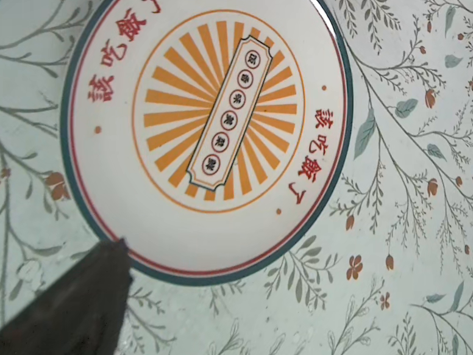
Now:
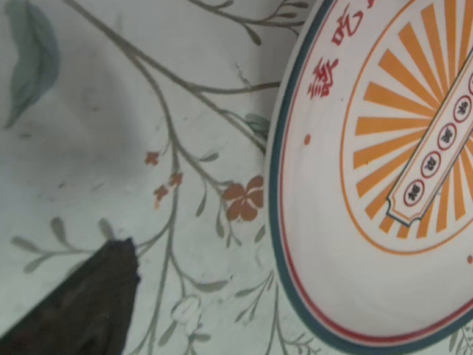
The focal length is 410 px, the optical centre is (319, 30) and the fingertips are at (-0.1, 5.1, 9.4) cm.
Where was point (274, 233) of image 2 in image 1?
[78, 198]
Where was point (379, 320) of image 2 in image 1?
[198, 260]
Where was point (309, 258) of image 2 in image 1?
[121, 218]
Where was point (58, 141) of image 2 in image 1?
out of view
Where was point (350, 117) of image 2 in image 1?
[136, 114]
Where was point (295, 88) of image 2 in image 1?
[72, 94]
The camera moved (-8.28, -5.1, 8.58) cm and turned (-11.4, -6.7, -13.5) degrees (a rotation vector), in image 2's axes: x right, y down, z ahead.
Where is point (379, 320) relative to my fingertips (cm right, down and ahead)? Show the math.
Match in image 1: (198, 260)
Lens distortion: small
Corrected for the turn = (198, 260) rotated by (11.4, 6.7, 13.5) degrees = (220, 133)
Parallax in y = 133 - 320 = -187 px
Pixels from centre = 133 - 30 = 103 px
Depth = (focal length * move down - pixels from centre * move ahead) / parallax = (410 * (-5.1) - 103 * 8.58) / (-187) = (-2091 - 883.74) / (-187) = -2974.74 / (-187) = 15.9 cm
Right of the camera: about 2.4 cm
Down from the camera: about 10.6 cm
From the fingertips = (right, down, depth) - fingertips = (2.4, 10.6, 15.9) - (-0.1, 5.1, 9.4) = (2.5, 5.5, 6.5) cm
If I closed now, would that point be between the fingertips? no
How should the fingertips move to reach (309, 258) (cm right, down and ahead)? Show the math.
Match in image 1: (121, 218)
Lens distortion: small
Corrected for the turn = (121, 218) rotated by (11.4, 6.7, 13.5) degrees = (161, 81)
Parallax in y = 81 - 258 = -177 px
Pixels from centre = 81 - 30 = 51 px
Depth = (focal length * move down - pixels from centre * move ahead) / parallax = (410 * (-5.1) - 51 * 8.58) / (-177) = (-2091 - 437.58) / (-177) = -2528.58 / (-177) = 14.3 cm
Right of the camera: about -0.3 cm
Down from the camera: about 7.5 cm
From the fingertips = (right, down, depth) - fingertips = (-0.3, 7.5, 14.3) - (-0.1, 5.1, 9.4) = (-0.2, 2.4, 4.9) cm
If I closed now, would that point be between the fingertips? no
